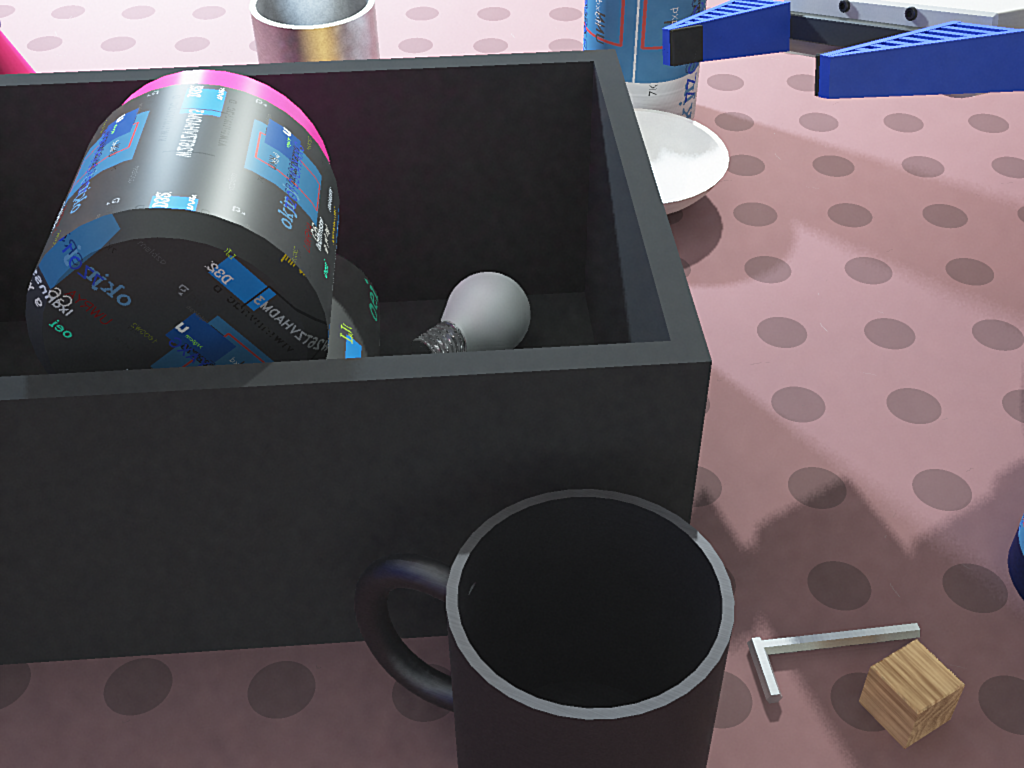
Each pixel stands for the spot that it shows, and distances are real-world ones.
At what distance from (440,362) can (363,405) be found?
25 mm

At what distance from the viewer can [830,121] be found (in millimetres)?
678

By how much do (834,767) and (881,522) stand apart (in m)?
0.110

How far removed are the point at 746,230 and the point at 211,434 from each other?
342 mm

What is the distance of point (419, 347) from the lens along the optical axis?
0.488m

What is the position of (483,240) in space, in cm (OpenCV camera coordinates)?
(-1.3, -6.5, 52.9)

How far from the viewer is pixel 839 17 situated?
1.476ft

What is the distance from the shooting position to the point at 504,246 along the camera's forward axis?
0.532m

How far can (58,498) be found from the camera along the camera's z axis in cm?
35.0

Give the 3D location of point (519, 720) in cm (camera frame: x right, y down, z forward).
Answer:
(0.2, 8.2, 28.5)

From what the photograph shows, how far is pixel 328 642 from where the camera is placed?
406 millimetres

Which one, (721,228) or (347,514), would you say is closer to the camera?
(347,514)

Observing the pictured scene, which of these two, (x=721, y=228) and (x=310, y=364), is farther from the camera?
(x=721, y=228)

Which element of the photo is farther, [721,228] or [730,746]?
[721,228]

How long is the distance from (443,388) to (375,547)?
0.233ft

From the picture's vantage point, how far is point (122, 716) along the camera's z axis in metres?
0.386

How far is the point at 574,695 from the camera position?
385 millimetres

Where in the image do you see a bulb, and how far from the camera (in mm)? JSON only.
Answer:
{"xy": [479, 317], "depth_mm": 491}

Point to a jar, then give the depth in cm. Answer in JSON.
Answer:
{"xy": [191, 235], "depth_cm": 32.7}
